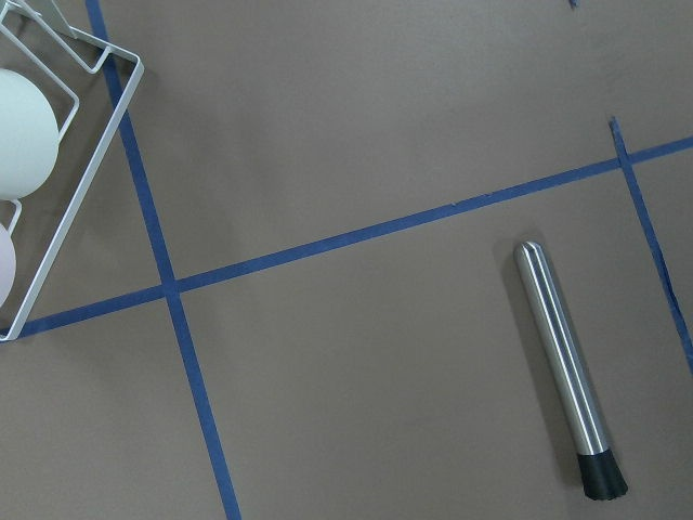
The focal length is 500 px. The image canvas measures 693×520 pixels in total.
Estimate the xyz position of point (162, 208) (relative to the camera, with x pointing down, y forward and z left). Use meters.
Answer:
(-0.041, 0.387, 0.141)

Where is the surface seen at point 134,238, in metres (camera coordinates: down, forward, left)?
(-0.018, 0.381, 0.161)

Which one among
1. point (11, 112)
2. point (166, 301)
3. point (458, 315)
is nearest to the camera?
point (11, 112)

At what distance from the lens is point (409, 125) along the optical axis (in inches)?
16.69

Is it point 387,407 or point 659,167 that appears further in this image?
point 659,167

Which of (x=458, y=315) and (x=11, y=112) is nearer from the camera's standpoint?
(x=11, y=112)

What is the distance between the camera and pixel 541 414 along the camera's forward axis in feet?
1.36

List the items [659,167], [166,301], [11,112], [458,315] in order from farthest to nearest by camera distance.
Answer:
[659,167], [458,315], [166,301], [11,112]

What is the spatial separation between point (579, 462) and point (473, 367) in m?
0.11

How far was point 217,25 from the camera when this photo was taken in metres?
0.41

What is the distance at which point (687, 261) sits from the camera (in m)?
0.45

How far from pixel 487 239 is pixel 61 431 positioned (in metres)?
0.36

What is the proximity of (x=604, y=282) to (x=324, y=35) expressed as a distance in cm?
32.0

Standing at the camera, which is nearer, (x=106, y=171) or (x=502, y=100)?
(x=106, y=171)

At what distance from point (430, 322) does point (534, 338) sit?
3.59 inches

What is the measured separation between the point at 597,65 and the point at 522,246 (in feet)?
0.62

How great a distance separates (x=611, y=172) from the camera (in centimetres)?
44.8

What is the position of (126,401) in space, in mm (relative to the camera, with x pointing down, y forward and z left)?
(102, 369, 162)

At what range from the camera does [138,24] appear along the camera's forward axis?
0.40 m

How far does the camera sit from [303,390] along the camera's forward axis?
0.39 m

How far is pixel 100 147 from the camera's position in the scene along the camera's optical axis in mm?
383

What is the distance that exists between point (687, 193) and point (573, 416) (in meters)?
0.23

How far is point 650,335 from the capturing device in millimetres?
438
